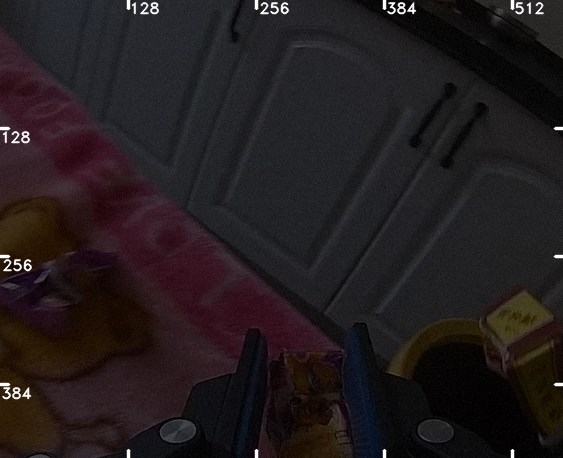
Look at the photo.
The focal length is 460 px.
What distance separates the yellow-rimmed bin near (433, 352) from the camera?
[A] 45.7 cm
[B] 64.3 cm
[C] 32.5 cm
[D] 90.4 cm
A
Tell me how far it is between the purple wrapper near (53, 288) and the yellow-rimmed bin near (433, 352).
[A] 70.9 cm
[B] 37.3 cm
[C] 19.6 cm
B
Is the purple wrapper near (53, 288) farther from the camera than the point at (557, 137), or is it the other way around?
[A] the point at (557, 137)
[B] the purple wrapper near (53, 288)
A
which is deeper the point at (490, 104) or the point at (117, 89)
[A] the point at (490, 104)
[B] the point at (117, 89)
B
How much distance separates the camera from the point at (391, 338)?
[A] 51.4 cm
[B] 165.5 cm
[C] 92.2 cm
C
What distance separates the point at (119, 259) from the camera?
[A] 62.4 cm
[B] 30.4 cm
B
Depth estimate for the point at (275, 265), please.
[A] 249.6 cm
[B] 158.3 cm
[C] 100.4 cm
C
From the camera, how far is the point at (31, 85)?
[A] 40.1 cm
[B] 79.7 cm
A
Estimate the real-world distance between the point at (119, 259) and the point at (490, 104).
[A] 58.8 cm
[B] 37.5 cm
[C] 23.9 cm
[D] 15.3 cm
A
